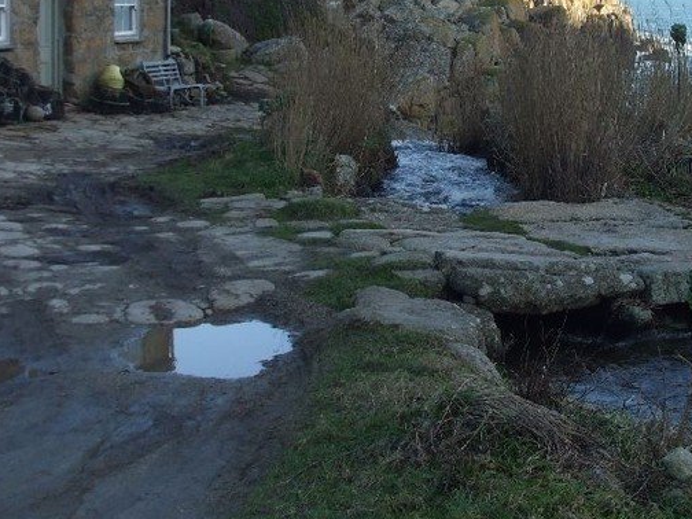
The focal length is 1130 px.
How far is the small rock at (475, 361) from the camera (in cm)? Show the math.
Edge pixels: (449, 341), (503, 385)
Physical span ~ 39.6 cm
Apparent span = sqrt((503 - 449)**2 + (385 - 341)**2) = 70 px
Distance = focal length * physical span / apparent span = 1130 * 39.6 / 70 = 639.3 cm
